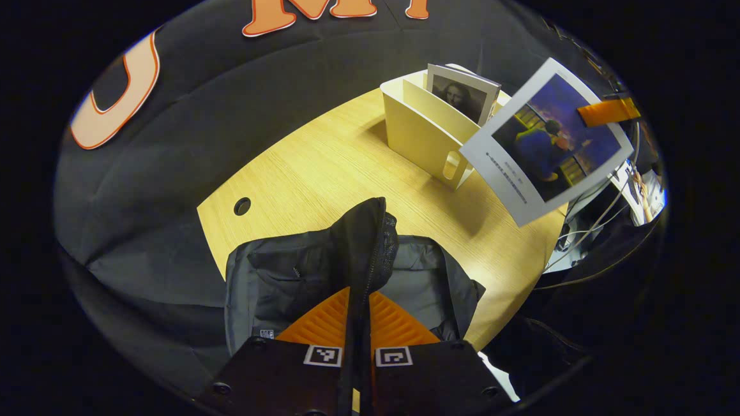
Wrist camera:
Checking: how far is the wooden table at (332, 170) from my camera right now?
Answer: About 49.8 centimetres
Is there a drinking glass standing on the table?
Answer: No, there isn't.
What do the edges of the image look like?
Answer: Black and rounded, like a fisheye view.
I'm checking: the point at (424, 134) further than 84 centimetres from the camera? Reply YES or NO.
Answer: NO
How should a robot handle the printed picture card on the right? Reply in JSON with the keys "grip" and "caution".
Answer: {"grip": "pinch it lightly by an edge", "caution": "avoid bending or creasing it"}
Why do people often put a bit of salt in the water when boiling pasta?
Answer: It seasons the pasta as it cooks.
